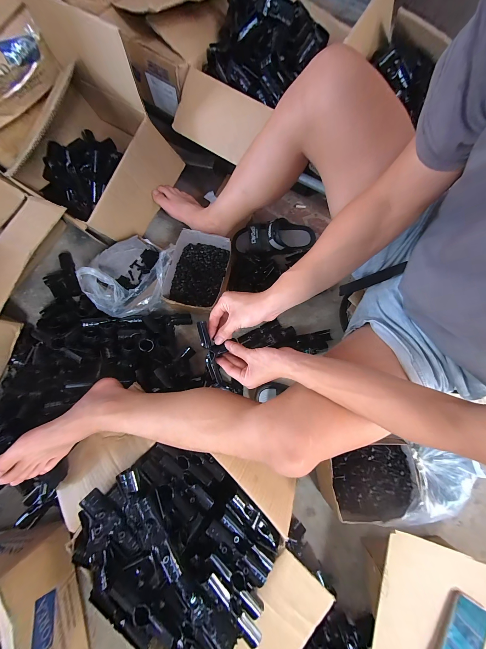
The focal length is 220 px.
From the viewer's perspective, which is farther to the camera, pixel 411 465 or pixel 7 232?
pixel 7 232

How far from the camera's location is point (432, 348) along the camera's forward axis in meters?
0.379

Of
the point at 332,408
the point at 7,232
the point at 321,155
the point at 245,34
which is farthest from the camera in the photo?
the point at 7,232

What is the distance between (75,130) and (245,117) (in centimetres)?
55.7

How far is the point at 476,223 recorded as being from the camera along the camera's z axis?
0.752ft

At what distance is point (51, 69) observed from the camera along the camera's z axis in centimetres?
58.3

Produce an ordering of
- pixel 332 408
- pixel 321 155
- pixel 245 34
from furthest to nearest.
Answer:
pixel 245 34 > pixel 321 155 > pixel 332 408

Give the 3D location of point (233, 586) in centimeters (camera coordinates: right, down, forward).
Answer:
(-1.5, 44.0, 37.1)

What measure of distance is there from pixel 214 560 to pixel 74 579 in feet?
1.232

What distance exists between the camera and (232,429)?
37.8 cm

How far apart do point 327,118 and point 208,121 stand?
36.1 centimetres

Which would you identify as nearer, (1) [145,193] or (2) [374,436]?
(2) [374,436]

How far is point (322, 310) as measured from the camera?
658 millimetres

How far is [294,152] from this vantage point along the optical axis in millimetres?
403

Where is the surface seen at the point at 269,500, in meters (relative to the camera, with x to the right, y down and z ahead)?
(0.056, 0.370, 0.465)

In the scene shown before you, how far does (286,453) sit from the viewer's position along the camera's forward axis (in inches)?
12.79

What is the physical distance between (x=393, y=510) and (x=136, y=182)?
1016 millimetres

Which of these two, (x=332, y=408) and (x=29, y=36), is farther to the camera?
(x=29, y=36)

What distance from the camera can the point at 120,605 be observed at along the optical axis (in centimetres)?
36.8

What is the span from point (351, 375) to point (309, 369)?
0.063 meters

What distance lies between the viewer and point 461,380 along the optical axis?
1.207 feet

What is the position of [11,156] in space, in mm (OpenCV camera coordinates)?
(-702, -509, 669)
